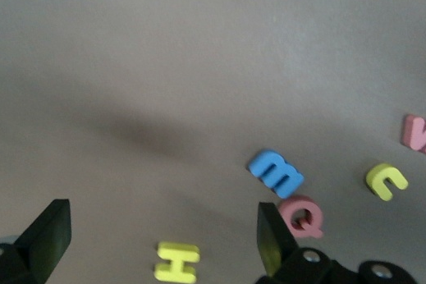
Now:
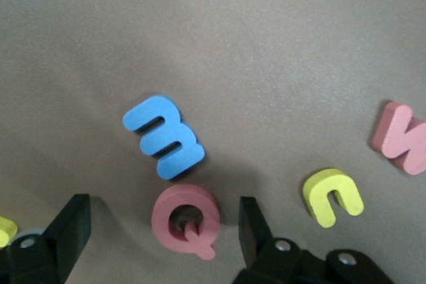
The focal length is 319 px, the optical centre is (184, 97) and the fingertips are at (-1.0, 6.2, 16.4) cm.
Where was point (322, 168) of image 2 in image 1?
[375, 165]
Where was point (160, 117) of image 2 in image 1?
[273, 164]
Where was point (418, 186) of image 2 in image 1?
out of view
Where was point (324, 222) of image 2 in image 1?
[385, 197]
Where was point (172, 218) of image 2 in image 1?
[290, 218]
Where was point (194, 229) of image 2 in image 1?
[306, 222]
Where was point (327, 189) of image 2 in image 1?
[382, 178]
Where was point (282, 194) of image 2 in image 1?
[354, 186]
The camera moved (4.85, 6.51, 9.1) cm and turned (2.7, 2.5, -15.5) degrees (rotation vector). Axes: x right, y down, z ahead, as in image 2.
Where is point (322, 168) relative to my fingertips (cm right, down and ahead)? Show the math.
Match in image 1: (375, 165)
Lens distortion: small
Corrected for the turn = (375, 165) rotated by (-2.7, -2.5, 15.5) degrees = (333, 225)
Parallax in y = 225 − 168 = 57 px
Pixels from centre = 225 − 97 = 128 px
Depth = (focal length × move down − pixels from centre × move ahead) / parallax = (319 × 6.51 − 128 × 9.1) / 57 = (2076.69 − 1164.8) / 57 = 911.89 / 57 = 16.0 cm
Right of the camera = (x − centre x) × depth / focal length = (322 − 184) × 16.0 / 319 = 6.9 cm
Down from the camera = (y − centre y) × depth / focal length = (168 − 97) × 16.0 / 319 = 3.6 cm
Offset = (right, down, depth) − fingertips = (6.9, 3.6, 16.0) − (-1.0, 6.2, 16.4) = (7.9, -2.6, -0.4) cm
Would closing now pinch that exact spot? no
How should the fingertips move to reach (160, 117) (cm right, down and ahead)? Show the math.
Match in image 1: (273, 164)
Lens distortion: small
Corrected for the turn = (273, 164) rotated by (-2.7, -2.5, 15.5) degrees = (236, 199)
Parallax in y = 199 − 117 = 82 px
Pixels from centre = 199 − 97 = 102 px
Depth = (focal length × move down − pixels from centre × move ahead) / parallax = (319 × 6.51 − 102 × 9.1) / 82 = (2076.69 − 928.2) / 82 = 1148.49 / 82 = 14.0 cm
Right of the camera = (x − centre x) × depth / focal length = (160 − 184) × 14.0 / 319 = -1.1 cm
Down from the camera = (y − centre y) × depth / focal length = (117 − 97) × 14.0 / 319 = 0.9 cm
Offset = (right, down, depth) − fingertips = (-1.1, 0.9, 14.0) − (-1.0, 6.2, 16.4) = (-0.1, -5.3, -2.4) cm
Would closing now pinch that exact spot? no
